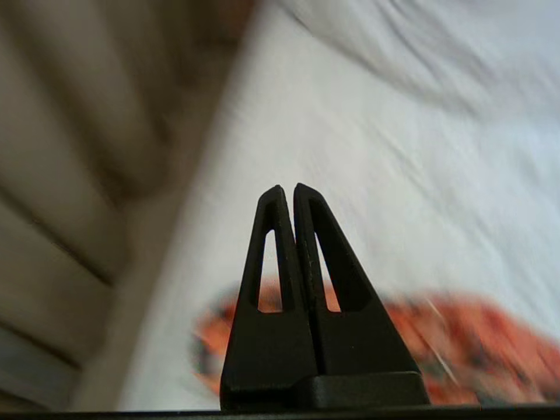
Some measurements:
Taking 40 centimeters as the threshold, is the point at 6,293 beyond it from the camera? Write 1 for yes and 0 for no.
1
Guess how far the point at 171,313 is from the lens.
About 62.4 centimeters.
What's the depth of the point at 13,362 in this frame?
About 68.3 centimeters.
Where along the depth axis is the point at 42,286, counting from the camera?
About 72.8 centimeters.
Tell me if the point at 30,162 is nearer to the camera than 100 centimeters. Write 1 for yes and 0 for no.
1
